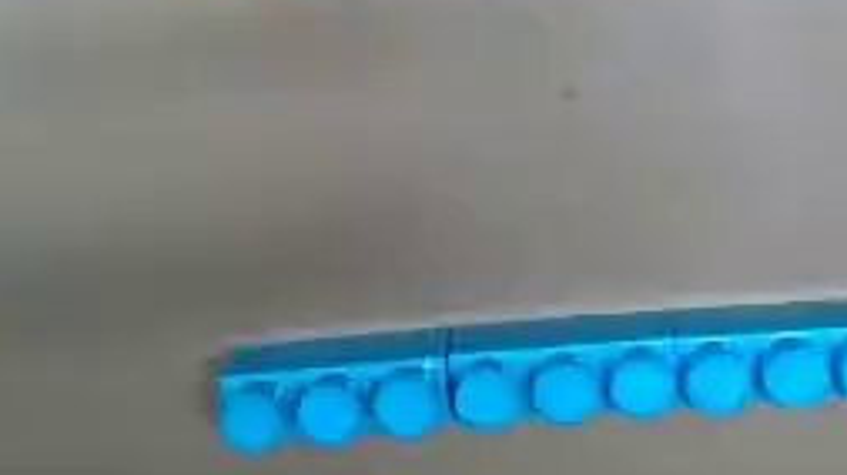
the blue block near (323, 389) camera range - 52.0 centimeters.
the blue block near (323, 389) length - 8.9 centimeters.
